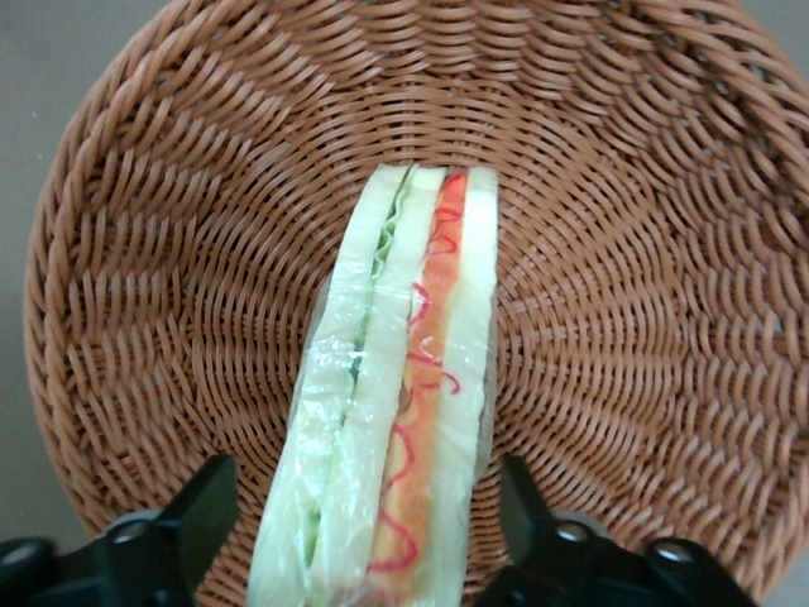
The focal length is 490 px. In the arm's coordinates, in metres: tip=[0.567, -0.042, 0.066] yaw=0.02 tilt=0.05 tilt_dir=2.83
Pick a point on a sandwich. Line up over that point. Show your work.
Sandwich: pixel (398, 417)
Where the gripper would land: (371, 467)
Offset right in the image ≈ 0.012 m
Offset up in the image ≈ 0.030 m
Image right, in the arm's axes = (cos(yaw), sin(yaw)) = (cos(0.02), sin(0.02)) = (1.000, 0.020)
Image up, in the arm's axes = (-sin(yaw), cos(yaw)) = (-0.020, 1.000)
Move = offset right * image right + offset up * image up = 0.012 * (1.000, 0.020) + 0.030 * (-0.020, 1.000) = (0.011, 0.030) m
Target = tip + move = (0.567, -0.042) + (0.011, 0.030) = (0.578, -0.012) m
Length of the move = sqrt(0.011^2 + 0.030^2) = 0.032 m
Lined up before the move (within 0.02 m)? 0.032 >= 0.02, so no
